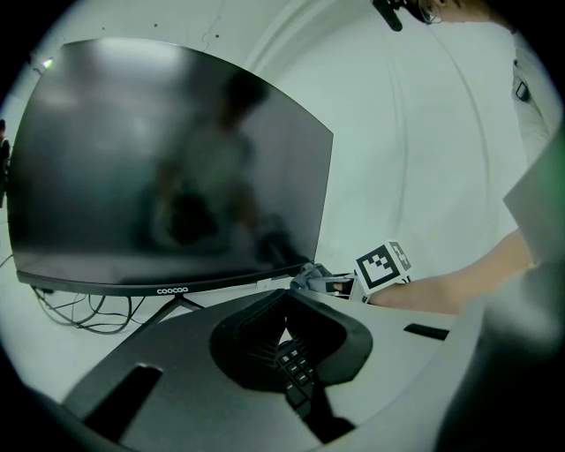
Q: How far is the spot at pixel (342, 218) to the spot at pixel (387, 124)? Report lengths in inches.
A: 17.4 inches
Q: Check which of the spot at pixel (313, 273) and the spot at pixel (387, 124) is farther from the camera.
A: The spot at pixel (387, 124)
Q: Camera-to-spot at pixel (220, 143) range? Report lengths in inches.
A: 6.0 inches
Q: The spot at pixel (342, 218) or the spot at pixel (245, 107), which one's closer?
A: The spot at pixel (245, 107)
Q: Could you check if the spot at pixel (353, 174) is closer to the camera than 13 inches? Answer yes or no.
A: No
Q: The spot at pixel (283, 236) — depth? Report lengths in inches.
A: 10.1 inches
